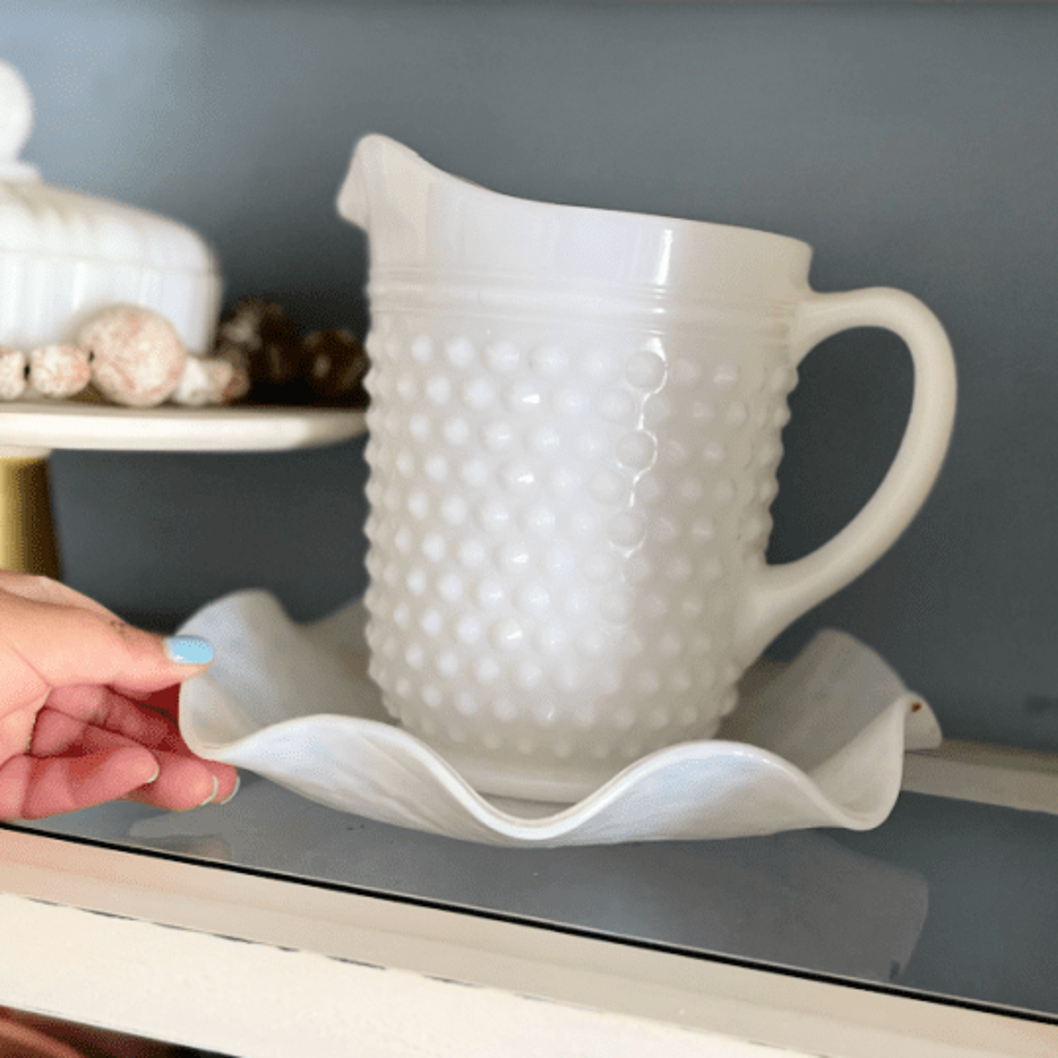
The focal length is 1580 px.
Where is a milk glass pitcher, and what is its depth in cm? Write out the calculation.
Location: (587, 469)
Opposite edges: (569, 801), (606, 215)
Span in pixels = √((606 - 569)² + (801 - 215)²) = 587 px
Real span ≈ 18.1 cm
Depth = focal length · real span / span in pixels = 1580 · 18.1 / 587 = 48.7 cm
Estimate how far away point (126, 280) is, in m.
0.579
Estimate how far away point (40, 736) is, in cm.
51.1
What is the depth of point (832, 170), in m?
0.638
